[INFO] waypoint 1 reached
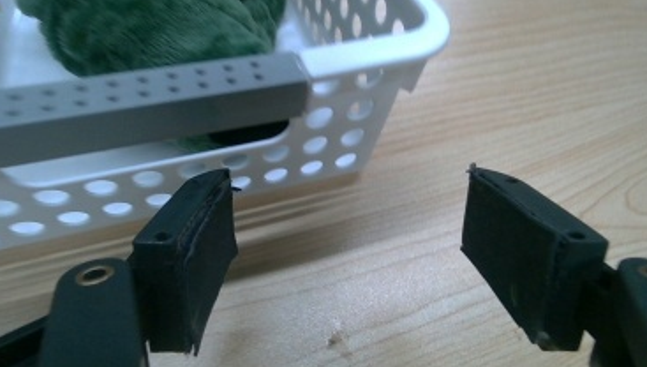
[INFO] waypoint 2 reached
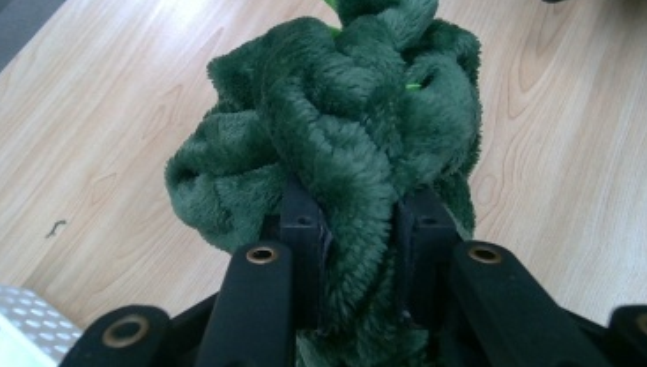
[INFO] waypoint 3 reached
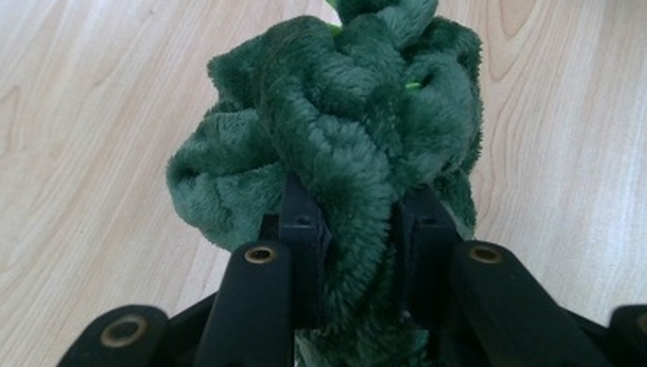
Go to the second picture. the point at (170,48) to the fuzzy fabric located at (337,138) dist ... 0.342 metres
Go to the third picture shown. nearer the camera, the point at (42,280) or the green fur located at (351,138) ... The green fur located at (351,138)
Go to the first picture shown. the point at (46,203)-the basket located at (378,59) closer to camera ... The basket located at (378,59)
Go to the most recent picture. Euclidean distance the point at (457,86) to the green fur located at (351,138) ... 0.027 metres
